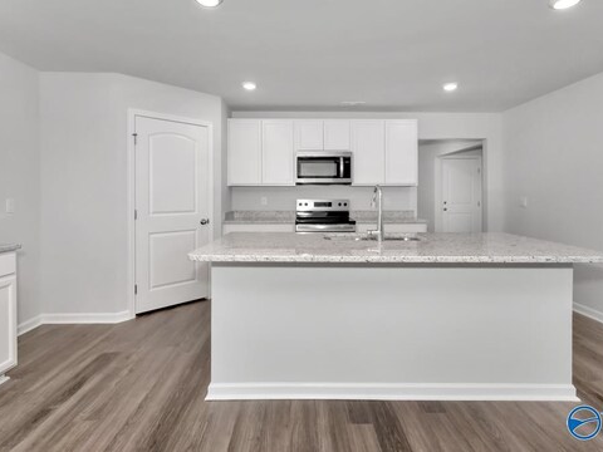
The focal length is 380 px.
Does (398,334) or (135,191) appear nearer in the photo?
(398,334)

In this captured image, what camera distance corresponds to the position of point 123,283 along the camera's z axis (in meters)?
3.58

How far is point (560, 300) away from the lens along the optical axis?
7.17 feet

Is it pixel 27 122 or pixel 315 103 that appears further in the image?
pixel 315 103

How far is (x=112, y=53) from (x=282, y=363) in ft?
8.95

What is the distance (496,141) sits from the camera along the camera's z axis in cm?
509

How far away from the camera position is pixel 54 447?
1.75 metres

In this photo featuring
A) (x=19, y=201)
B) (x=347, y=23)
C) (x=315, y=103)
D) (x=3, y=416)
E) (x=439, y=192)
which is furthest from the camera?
(x=439, y=192)

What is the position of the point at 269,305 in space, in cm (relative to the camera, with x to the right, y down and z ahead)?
(-19, 47, 221)

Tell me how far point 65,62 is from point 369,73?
8.76ft

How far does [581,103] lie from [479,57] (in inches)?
57.1

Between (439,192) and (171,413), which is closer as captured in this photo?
(171,413)

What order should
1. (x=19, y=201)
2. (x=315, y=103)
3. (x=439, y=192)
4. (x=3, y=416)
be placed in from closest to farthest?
(x=3, y=416) < (x=19, y=201) < (x=315, y=103) < (x=439, y=192)

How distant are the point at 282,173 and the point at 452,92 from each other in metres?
2.14

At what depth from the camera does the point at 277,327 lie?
2213mm

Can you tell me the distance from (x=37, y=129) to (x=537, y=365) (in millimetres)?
4297

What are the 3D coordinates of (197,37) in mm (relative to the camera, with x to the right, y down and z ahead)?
(-756, -1376, 2735)

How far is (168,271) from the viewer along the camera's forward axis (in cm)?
391

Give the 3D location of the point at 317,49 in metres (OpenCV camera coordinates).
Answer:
(0.12, -1.39, 2.97)

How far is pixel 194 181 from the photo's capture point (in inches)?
161

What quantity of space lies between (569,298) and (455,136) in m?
3.36

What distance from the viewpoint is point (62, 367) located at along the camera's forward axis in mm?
2583

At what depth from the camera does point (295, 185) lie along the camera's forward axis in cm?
487
